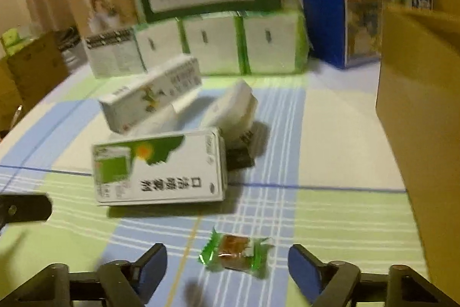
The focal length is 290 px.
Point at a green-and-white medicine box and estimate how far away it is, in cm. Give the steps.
Location: (171, 167)
Endpoints: (156, 134), (162, 203)
Size in pixels = √((162 − 156)² + (203 − 134)²) = 69 px
Actual size ≈ 5.4 cm
Distance from the camera = focal length × actual size ÷ size in pixels = 290 × 5.4 ÷ 69 = 22.7 cm
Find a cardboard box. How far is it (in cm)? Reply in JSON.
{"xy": [454, 93], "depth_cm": 11.8}
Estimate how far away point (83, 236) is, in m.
0.228
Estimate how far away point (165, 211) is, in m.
0.238
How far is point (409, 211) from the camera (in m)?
0.198
